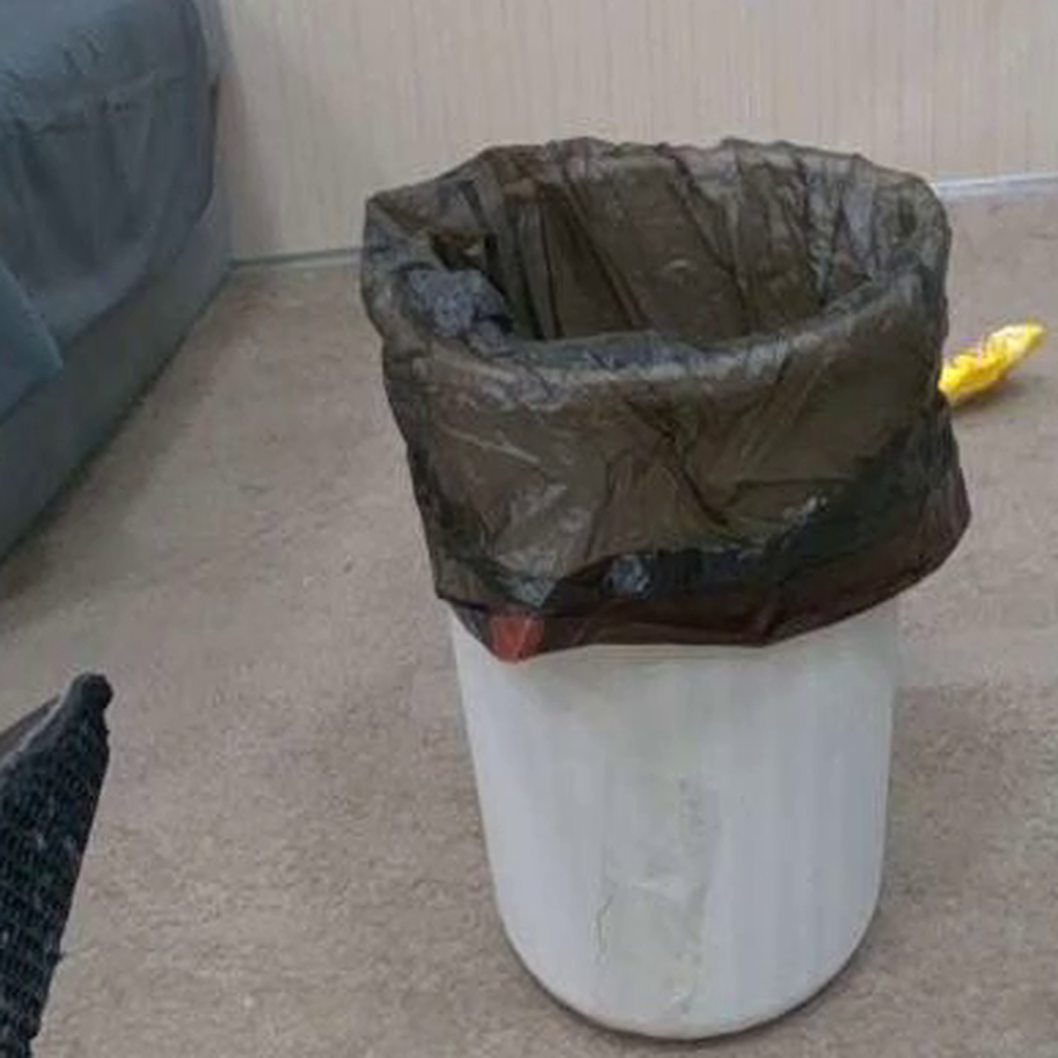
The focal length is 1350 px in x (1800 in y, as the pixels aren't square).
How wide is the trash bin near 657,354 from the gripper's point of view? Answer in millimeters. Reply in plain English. For the trash bin near 657,354, the width is 194 millimeters.
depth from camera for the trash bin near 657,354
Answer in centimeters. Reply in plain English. The trash bin near 657,354 is at a depth of 47.2 centimeters.
